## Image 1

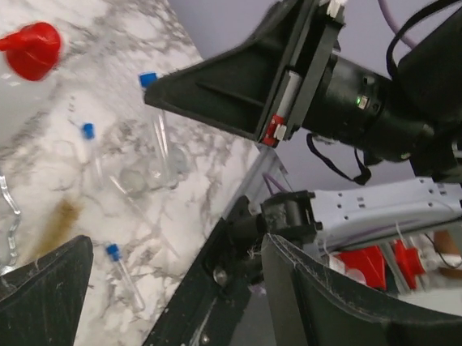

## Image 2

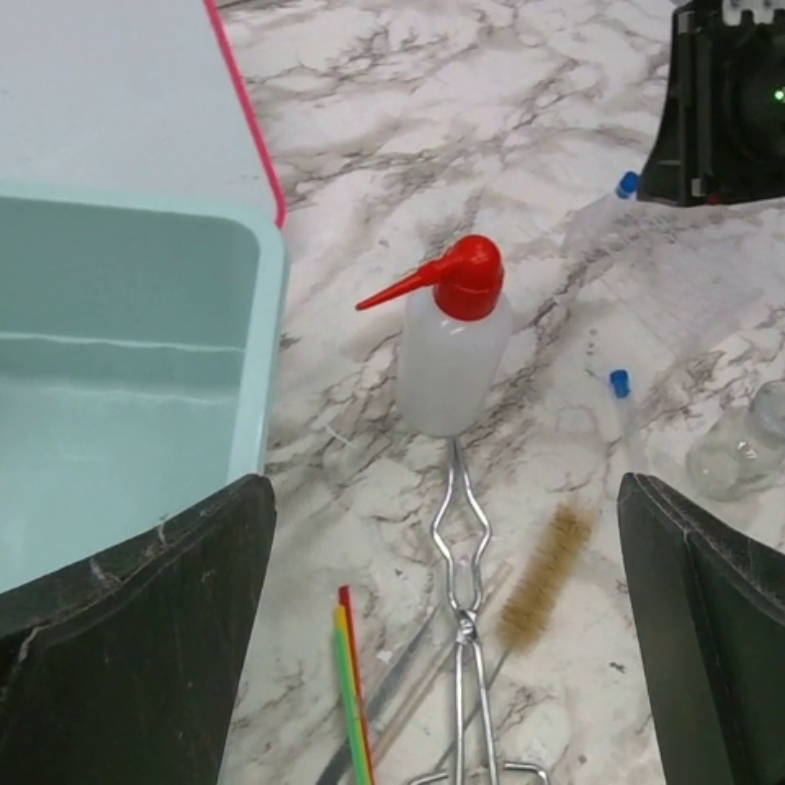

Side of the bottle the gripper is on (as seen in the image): left
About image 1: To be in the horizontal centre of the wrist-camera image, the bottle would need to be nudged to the right.
